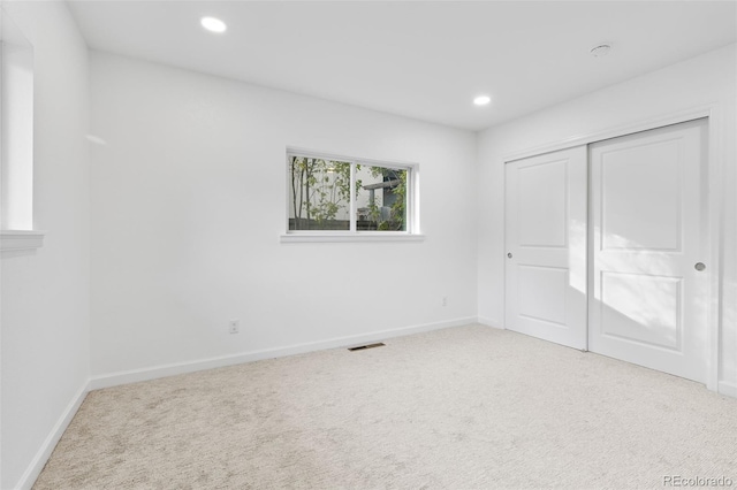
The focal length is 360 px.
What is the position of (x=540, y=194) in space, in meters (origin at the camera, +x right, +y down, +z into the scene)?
(1.85, -0.54, 3.85)

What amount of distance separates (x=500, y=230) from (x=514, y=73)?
186cm

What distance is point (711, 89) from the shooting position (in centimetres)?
261

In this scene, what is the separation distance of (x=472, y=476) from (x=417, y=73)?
282 centimetres

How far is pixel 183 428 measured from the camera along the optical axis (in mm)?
2055

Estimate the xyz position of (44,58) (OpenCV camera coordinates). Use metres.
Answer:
(-1.64, -0.95, 1.81)

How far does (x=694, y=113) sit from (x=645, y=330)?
68.7 inches

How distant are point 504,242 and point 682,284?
1.71 metres

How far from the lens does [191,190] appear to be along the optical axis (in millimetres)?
2910

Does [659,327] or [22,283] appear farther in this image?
[659,327]

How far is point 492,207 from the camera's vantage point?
439cm

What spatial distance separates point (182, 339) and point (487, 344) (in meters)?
2.84

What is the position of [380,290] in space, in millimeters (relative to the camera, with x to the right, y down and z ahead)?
(131, 492, 3875)

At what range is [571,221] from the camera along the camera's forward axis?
3.55 meters

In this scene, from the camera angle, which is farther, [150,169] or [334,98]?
[334,98]

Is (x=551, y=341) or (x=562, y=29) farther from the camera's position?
(x=551, y=341)

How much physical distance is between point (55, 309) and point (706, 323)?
4.28 metres

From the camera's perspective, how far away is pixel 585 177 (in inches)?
135

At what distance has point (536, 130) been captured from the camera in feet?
12.6

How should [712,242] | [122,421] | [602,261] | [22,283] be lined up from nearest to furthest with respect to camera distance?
[22,283]
[122,421]
[712,242]
[602,261]

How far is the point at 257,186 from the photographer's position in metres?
3.19

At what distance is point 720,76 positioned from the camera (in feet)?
8.41

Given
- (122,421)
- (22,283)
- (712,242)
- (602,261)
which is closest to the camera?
(22,283)
